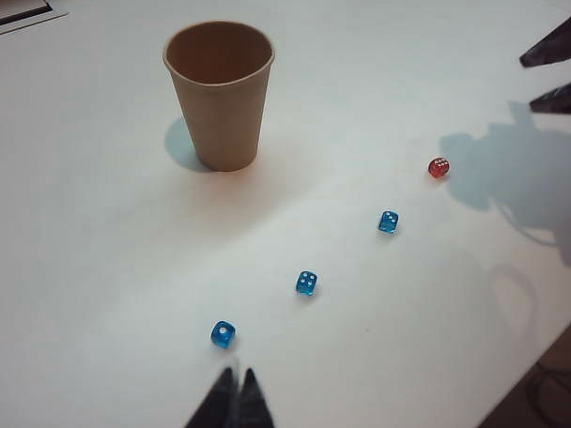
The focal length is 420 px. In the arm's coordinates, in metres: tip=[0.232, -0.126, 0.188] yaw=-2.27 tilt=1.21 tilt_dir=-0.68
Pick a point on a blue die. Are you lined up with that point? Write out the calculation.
Blue die: at (221, 334)
Going straight down, the gripper lands: below the image
Error right in the image ≈ -0.029 m
Error up in the image ≈ 0.078 m
Image right, in the arm's axes = (cos(yaw), sin(yaw)) = (cos(-2.27), sin(-2.27)) = (-0.644, -0.765)
Image up, in the arm's axes = (-sin(yaw), cos(yaw)) = (0.765, -0.644)
Move = error right × image right + error up × image up = -0.029 × (-0.644, -0.765) + 0.078 × (0.765, -0.644) = (0.078, -0.028) m
New position = tip + move = (0.232, -0.126) + (0.078, -0.028) = (0.310, -0.154) m
Distance to move = √(0.078² + (-0.028)²) = 0.083 m
Lined up (within 0.02 m)? 0.083 ≥ 0.02, so no
